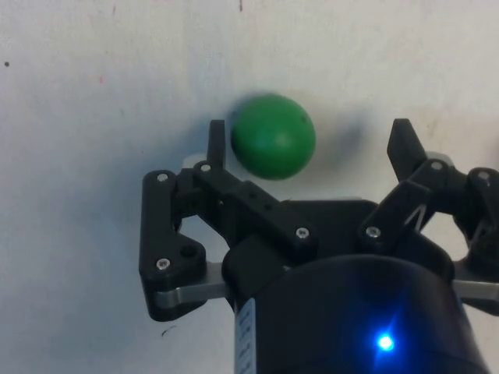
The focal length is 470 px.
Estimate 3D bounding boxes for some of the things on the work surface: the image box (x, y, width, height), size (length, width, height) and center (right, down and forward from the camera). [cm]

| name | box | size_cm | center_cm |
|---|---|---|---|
| green ball | [231, 94, 85, 86] | [4.0, 3.4, 4.0] | [1.1, -3.0, 24.4] |

